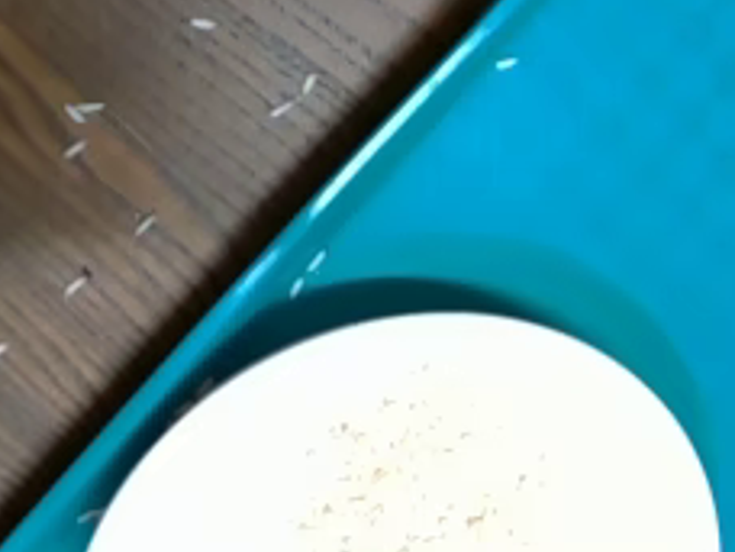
Depth-wise, of the surface at x=185, y=185 and the surface at x=578, y=524, the nearer is the surface at x=185, y=185.
Checking the surface at x=198, y=11 against the surface at x=546, y=282, the one with less depth is the surface at x=198, y=11.
The distance of the surface at x=185, y=185 from the surface at x=66, y=334 is about 4.9 cm.
The image puts the surface at x=66, y=334 at a depth of 26.7 cm.
From the lens, the surface at x=288, y=372 is about 27.7 cm away.
The camera is separated from the surface at x=523, y=130 by 28.5 cm.
